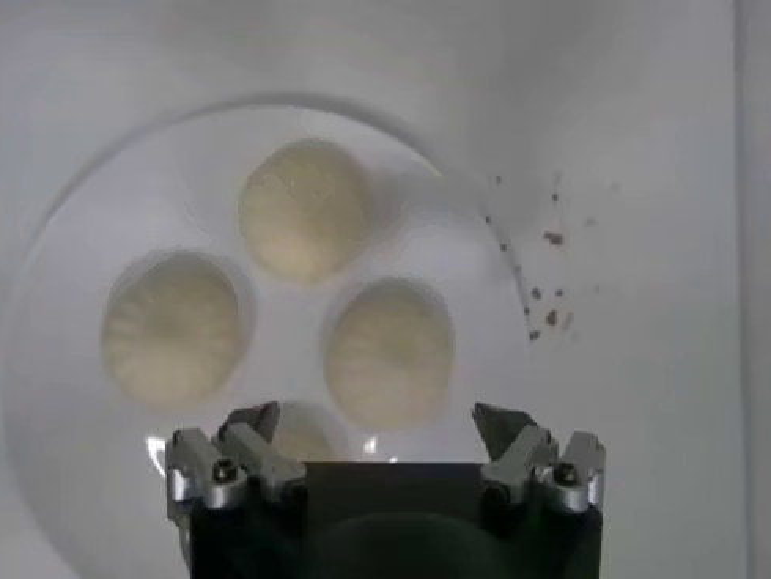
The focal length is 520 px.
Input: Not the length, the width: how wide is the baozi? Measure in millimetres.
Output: 84mm
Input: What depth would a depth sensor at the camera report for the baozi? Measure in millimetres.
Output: 329mm
